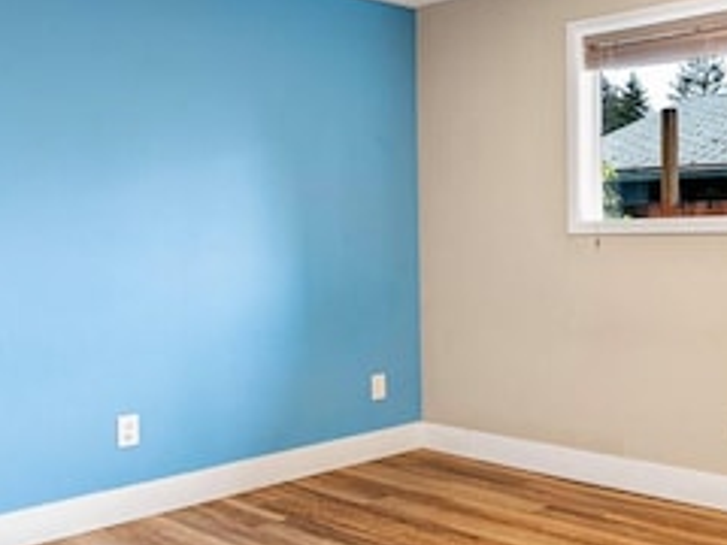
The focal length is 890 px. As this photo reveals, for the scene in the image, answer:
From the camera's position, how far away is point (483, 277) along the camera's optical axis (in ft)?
15.0

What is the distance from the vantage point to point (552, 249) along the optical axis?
420cm

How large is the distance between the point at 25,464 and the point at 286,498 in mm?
1035

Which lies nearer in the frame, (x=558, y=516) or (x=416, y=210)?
(x=558, y=516)

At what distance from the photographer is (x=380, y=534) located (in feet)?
11.9

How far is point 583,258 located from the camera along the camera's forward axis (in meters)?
4.07

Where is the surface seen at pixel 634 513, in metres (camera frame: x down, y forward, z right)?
(0.99, 3.60, 1.12)

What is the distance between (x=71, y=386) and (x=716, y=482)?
261 centimetres

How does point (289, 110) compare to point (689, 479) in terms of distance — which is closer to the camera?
point (689, 479)

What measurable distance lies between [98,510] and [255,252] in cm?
123

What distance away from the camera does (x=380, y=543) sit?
352 centimetres

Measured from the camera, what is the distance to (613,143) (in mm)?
4036

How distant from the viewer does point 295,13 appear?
4449mm

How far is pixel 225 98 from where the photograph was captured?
4258 millimetres

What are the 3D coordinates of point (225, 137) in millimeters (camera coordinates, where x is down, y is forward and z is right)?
(-622, 4272, -585)

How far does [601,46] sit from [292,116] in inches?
60.2

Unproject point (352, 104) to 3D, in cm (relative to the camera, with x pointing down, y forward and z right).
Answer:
(-87, 467, -3)

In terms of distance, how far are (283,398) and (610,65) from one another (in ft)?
7.26

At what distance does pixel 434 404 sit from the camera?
491 centimetres

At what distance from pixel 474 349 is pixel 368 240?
31.1 inches
